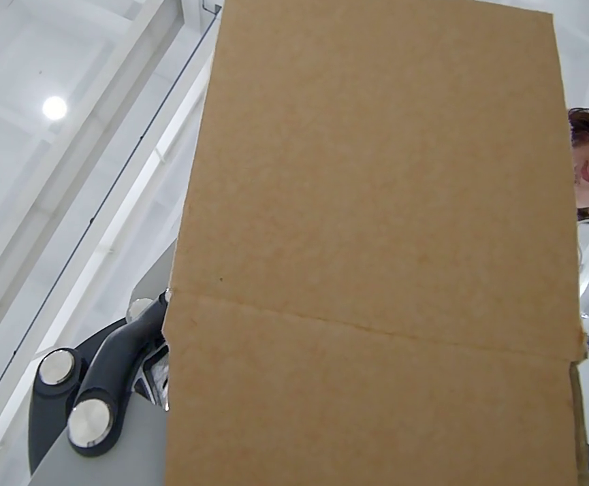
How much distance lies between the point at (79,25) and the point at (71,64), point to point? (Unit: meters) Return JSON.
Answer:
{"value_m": 0.44}
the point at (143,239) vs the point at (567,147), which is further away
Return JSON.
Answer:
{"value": "point at (143,239)"}
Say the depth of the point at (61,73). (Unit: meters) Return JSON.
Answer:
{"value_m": 2.81}
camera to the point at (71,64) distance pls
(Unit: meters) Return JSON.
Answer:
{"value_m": 2.82}
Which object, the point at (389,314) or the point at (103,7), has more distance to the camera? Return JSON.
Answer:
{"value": "point at (103,7)"}
